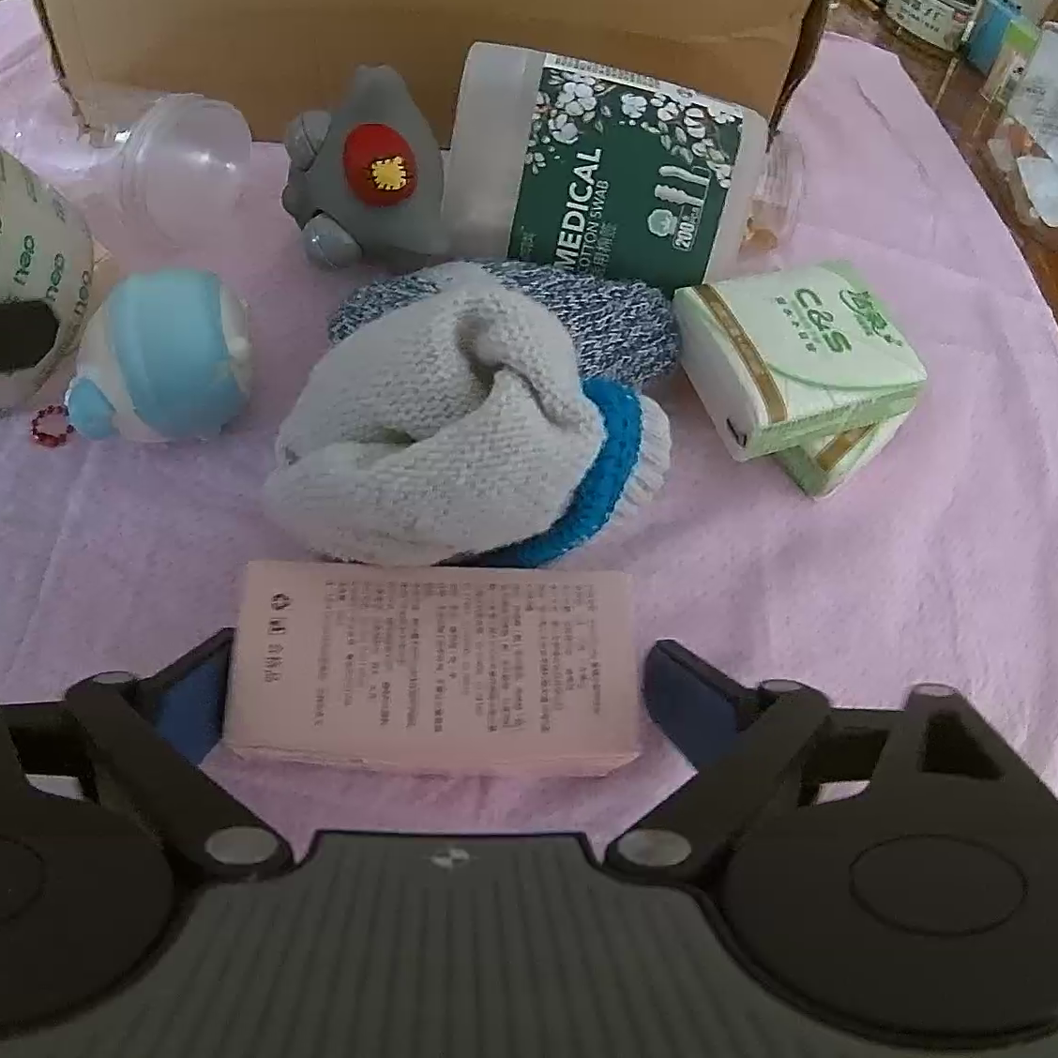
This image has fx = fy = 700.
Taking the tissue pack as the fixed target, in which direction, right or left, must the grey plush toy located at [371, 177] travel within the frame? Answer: right
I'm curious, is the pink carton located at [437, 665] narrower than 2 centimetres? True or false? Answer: false
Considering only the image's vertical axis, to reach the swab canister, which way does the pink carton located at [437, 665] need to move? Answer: up
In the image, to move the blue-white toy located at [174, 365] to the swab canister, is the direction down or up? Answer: up
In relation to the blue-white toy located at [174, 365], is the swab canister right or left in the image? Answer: right
